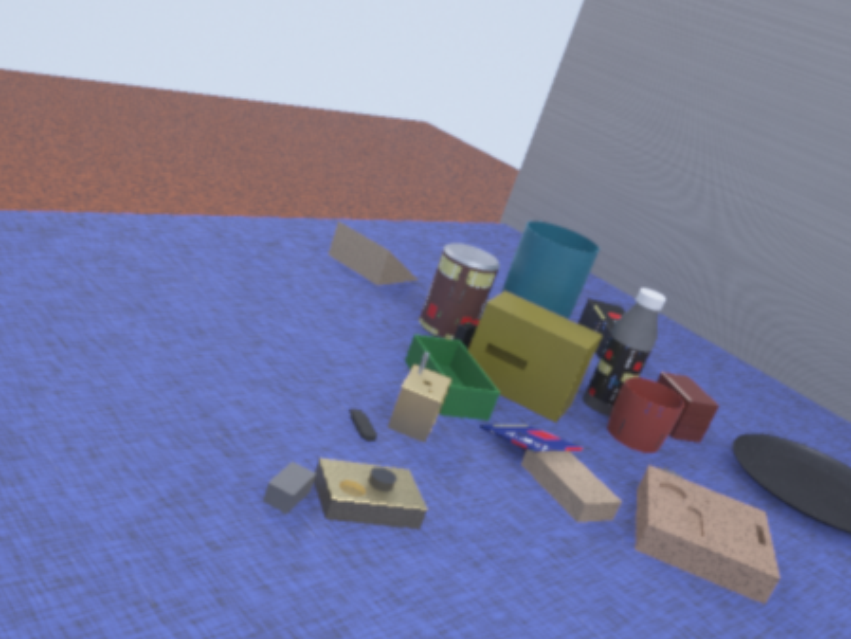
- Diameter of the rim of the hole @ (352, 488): 0.02 metres
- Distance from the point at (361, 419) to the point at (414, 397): 0.06 metres
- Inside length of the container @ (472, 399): 0.11 metres
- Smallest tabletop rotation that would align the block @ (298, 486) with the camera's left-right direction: 70°
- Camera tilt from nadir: 69°
